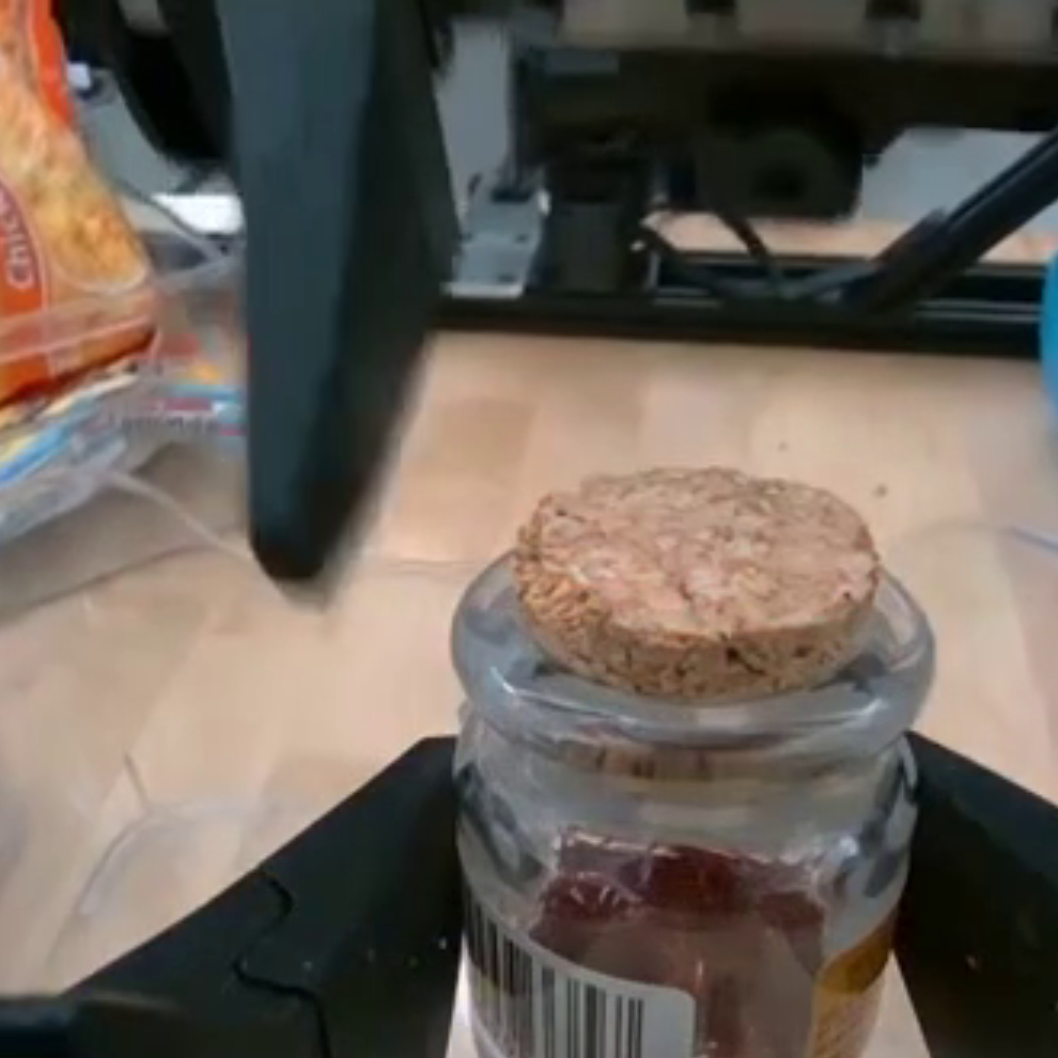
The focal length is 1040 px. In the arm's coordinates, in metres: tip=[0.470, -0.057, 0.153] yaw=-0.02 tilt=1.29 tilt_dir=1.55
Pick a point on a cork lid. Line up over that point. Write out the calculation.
Cork lid: pixel (697, 578)
Where the gripper would land: (658, 768)
Error right in the picture: about -0.001 m
Error up in the picture: about -0.015 m (as if seen from straight overhead; perspective puts the point's pixel above the landing spot)
Picture right, in the arm's axes = (cos(yaw), sin(yaw)) = (cos(-0.02), sin(-0.02)) = (1.000, -0.020)
Picture up, in the arm's axes = (-sin(yaw), cos(yaw)) = (0.020, 1.000)
Move = error right * picture right + error up * picture up = -0.001 * (1.000, -0.020) + (-0.015) * (0.020, 1.000) = (-0.001, -0.015) m
New position = tip + move = (0.470, -0.057) + (-0.001, -0.015) = (0.469, -0.072) m
Length of the move = sqrt((-0.001)^2 + (-0.015)^2) = 0.015 m
Lined up already (within 0.02 m)? 0.015 < 0.02, so yes
